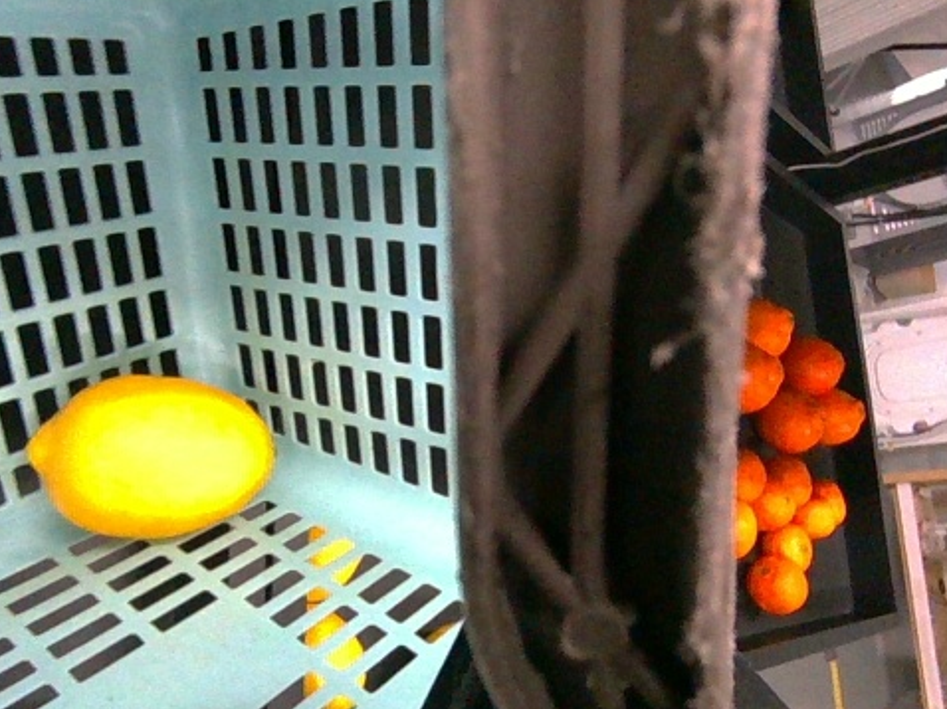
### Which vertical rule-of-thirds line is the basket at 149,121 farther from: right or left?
right

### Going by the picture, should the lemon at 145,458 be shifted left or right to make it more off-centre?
left

